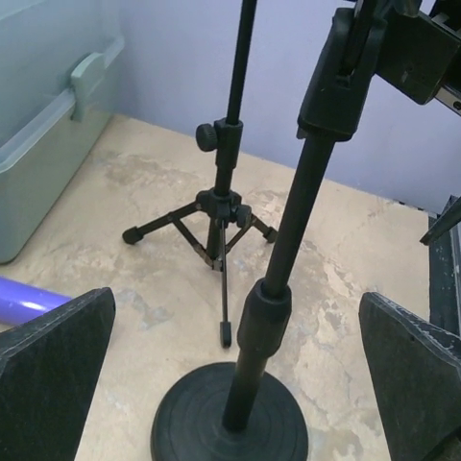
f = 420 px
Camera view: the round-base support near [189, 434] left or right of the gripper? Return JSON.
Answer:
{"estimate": "left"}
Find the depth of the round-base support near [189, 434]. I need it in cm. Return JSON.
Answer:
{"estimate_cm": 27.7}
